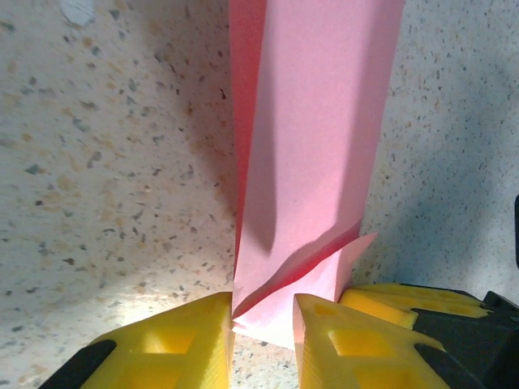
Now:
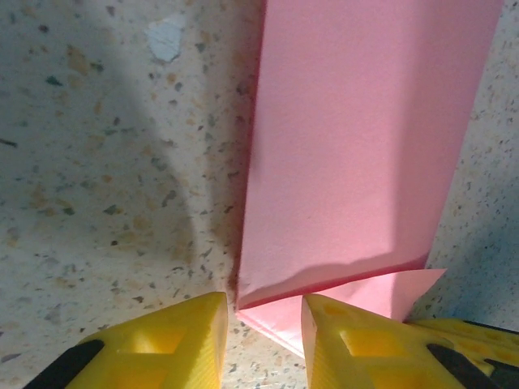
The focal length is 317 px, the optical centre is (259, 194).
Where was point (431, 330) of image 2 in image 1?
[369, 292]
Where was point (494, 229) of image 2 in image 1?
[422, 199]
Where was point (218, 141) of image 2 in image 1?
[140, 105]
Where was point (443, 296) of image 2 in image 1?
[382, 263]
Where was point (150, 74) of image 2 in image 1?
[65, 37]
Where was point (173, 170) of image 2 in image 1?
[96, 132]
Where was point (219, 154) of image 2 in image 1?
[142, 118]
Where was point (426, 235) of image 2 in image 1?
[357, 203]
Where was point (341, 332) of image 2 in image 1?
on the gripper
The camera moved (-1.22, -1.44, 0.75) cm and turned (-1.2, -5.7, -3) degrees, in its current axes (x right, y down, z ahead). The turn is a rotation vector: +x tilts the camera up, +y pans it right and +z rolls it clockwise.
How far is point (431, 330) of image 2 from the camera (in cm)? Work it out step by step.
Match in image 1: (369, 292)
Lens distortion: small
With the camera's turn undone = (369, 292) rotated by (1.2, 5.7, 3) degrees = (399, 295)
Shift in y = 295 - 330 = -35 px
Pixels from centre = 295 - 194 = 101 px
Depth = (focal length * move down - pixels from centre * move ahead) / shift = (317 * (-1.44) - 101 * 0.75) / (-35) = (-456.48 - 75.75) / (-35) = -532.23 / (-35) = 15.2 cm
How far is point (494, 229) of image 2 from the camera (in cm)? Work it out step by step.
Match in image 1: (422, 199)
Lens distortion: small
With the camera's turn undone = (422, 199) rotated by (1.2, 5.7, 3) degrees = (464, 202)
Shift in x = 464 - 494 = -30 px
Pixels from centre = 464 - 259 = 205 px
Depth = (focal length * move right - pixels from centre * move ahead) / shift = (317 * (-1.22) - 205 * 0.75) / (-30) = (-386.74 - 153.75) / (-30) = -540.49 / (-30) = 18.0 cm
